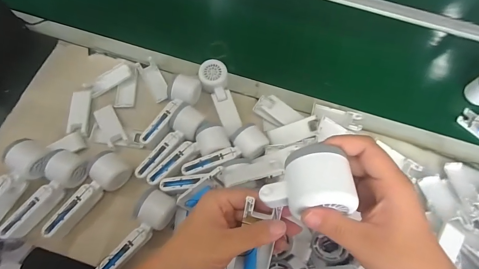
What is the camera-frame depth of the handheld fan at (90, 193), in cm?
47.5
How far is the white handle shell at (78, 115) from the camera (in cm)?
55.1
